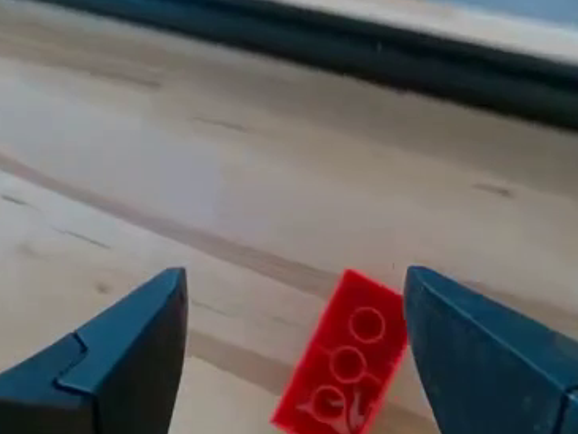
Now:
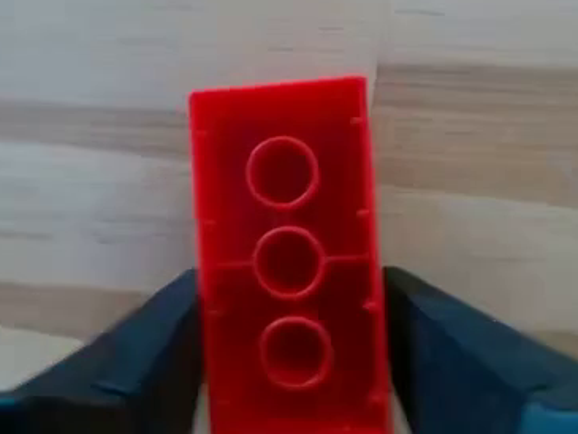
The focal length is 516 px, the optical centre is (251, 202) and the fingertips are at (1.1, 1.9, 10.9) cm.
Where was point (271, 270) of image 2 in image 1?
[342, 361]
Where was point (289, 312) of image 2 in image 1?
[335, 385]
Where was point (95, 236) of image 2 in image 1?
[255, 321]
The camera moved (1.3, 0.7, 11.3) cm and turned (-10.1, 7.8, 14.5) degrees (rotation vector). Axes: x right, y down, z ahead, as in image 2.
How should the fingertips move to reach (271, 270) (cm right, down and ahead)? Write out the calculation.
Same point in image 1: (342, 361)
Lens distortion: small, but there's too little parallax to triangulate reliably
Depth ≈ 9.0 cm
Right of the camera = (x - centre x) * depth / focal length = (271 - 251) * 9.0 / 516 = 0.3 cm
Down from the camera = (y - centre y) * depth / focal length = (270 - 202) * 9.0 / 516 = 1.2 cm
From the fingertips = (right, down, depth) - fingertips = (0.3, 1.2, 9.0) - (1.1, 1.9, 10.9) = (-0.8, -0.7, -1.9) cm
Between the fingers? maybe
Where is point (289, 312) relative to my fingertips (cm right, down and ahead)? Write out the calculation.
Same point in image 1: (335, 385)
Lens distortion: small
With the camera's turn undone = (335, 385) rotated by (10.1, -7.8, -14.5) degrees = (292, 270)
Parallax in y = 270 - 312 = -42 px
Pixels from centre = 270 - 202 = 68 px
Depth = (focal length * move down - pixels from centre * move ahead) / parallax = (516 * 0.7 - 68 * 11.3) / (-42) = (361.2 - 768.4) / (-42) = -407.2 / (-42) = 9.7 cm
Right of the camera = (x - centre x) * depth / focal length = (289 - 251) * 9.7 / 516 = 0.7 cm
Down from the camera = (y - centre y) * depth / focal length = (312 - 202) * 9.7 / 516 = 2.1 cm
From the fingertips = (right, down, depth) - fingertips = (0.7, 2.1, 9.7) - (1.1, 1.9, 10.9) = (-0.4, 0.2, -1.2) cm
Between the fingers? yes
